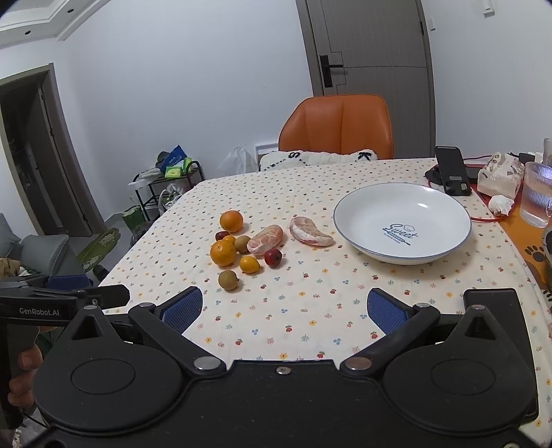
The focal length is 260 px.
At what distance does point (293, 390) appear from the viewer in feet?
0.160

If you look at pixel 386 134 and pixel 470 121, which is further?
pixel 470 121

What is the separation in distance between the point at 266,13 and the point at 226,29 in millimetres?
320

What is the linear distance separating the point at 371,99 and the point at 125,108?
214.8 centimetres

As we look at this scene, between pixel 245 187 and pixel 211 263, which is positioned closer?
pixel 211 263

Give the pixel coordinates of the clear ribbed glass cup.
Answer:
[537, 194]

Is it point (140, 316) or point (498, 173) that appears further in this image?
point (498, 173)

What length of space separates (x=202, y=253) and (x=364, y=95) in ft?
2.697

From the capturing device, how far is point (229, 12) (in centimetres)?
135.6

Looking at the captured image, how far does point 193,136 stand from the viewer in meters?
1.946

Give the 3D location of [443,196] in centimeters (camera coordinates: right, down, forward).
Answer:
(26.1, -5.1, 36.4)

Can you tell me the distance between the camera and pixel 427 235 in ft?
1.119

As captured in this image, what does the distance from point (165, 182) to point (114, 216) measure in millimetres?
1114

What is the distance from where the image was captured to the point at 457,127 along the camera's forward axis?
1.222 meters

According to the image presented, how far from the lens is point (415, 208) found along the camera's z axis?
39.2cm

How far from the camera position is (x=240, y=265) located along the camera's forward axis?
1.150 ft

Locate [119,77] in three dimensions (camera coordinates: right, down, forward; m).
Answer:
(-1.487, -1.365, 1.685)

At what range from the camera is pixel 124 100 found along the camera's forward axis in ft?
5.937
